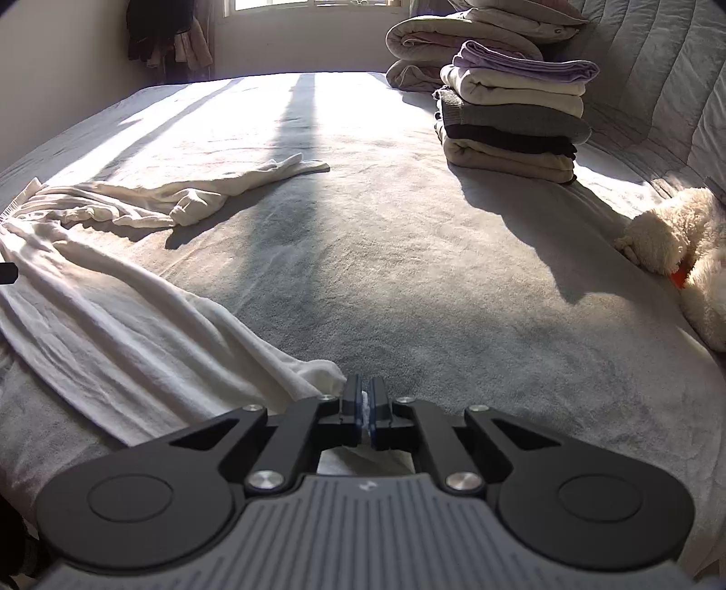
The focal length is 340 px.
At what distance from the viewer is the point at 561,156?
36.5 centimetres

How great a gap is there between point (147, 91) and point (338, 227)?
1843mm

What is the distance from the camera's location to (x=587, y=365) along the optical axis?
0.571ft

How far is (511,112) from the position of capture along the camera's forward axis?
1.134 ft

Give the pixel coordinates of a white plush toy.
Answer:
[680,255]

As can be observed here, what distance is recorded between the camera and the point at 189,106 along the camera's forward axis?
2.633 feet

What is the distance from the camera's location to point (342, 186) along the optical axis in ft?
1.104

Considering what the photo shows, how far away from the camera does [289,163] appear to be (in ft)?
1.173

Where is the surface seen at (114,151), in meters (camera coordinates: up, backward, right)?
(0.315, -0.507, -0.525)

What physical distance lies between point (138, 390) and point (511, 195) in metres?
0.395

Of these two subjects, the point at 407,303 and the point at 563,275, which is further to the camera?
the point at 563,275

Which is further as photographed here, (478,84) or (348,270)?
(478,84)

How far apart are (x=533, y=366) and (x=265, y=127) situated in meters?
0.568

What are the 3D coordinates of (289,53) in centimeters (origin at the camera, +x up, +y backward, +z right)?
(188.8, -201.4, -57.4)

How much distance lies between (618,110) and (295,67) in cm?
234.3

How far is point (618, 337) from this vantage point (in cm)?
19.1

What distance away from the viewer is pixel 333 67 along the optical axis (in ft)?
6.856

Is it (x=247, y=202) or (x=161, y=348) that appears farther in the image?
(x=247, y=202)
